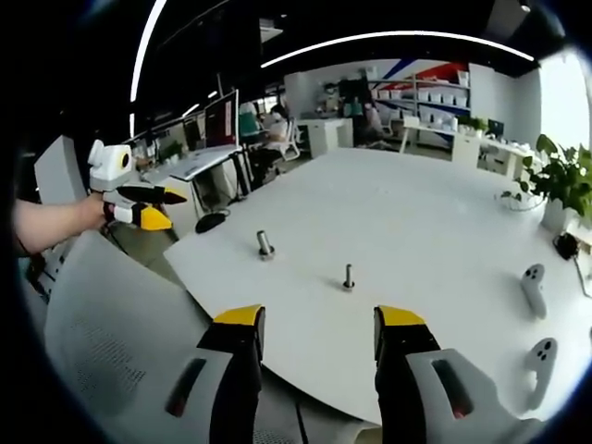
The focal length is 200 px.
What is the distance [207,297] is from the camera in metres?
0.343

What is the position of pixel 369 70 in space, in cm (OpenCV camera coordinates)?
(175.6, -446.1, 427.3)

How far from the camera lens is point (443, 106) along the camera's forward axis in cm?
349.4

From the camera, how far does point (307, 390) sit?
0.616 feet

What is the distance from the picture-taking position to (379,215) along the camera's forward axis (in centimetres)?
51.0

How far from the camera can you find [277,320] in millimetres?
293

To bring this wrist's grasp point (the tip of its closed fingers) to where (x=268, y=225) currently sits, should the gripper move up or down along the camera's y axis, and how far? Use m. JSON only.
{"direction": "up", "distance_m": 0.048}

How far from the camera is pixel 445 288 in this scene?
283 millimetres

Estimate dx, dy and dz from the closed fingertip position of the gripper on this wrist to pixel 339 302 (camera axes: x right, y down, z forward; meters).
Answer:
(0.038, 0.080, 0.181)

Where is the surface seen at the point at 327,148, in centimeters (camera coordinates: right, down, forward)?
(35.8, -145.4, 363.9)

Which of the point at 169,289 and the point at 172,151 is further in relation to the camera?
the point at 172,151

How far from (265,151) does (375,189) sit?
2454mm

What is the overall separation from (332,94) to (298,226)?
521.5 centimetres

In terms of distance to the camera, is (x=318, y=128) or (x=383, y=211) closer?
(x=383, y=211)

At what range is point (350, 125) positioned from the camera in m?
3.780

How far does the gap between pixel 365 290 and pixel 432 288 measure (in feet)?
0.420

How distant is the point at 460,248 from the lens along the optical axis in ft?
1.163

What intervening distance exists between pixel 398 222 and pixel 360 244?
0.450 feet

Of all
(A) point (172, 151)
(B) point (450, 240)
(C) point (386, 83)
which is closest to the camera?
(B) point (450, 240)

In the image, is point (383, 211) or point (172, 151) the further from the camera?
point (172, 151)

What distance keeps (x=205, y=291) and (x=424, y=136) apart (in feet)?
18.032

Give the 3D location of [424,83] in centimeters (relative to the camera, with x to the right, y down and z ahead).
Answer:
(305.9, -371.9, 357.2)

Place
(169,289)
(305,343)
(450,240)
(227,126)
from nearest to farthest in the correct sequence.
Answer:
1. (305,343)
2. (169,289)
3. (450,240)
4. (227,126)

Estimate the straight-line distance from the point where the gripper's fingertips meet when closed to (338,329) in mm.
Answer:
179

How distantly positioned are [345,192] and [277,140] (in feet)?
8.339

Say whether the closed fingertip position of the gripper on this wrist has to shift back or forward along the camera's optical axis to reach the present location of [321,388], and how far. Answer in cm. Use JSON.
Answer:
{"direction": "forward", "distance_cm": 6.1}

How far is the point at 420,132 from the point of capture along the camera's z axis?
4144 mm
